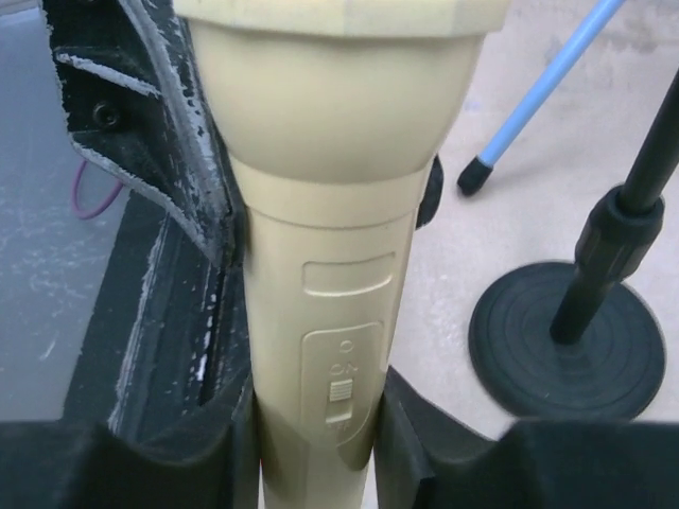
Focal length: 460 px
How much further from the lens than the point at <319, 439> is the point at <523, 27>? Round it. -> 35 cm.
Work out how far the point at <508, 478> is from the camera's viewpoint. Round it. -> 4 cm.
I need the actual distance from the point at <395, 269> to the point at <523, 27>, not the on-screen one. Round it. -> 46 cm.
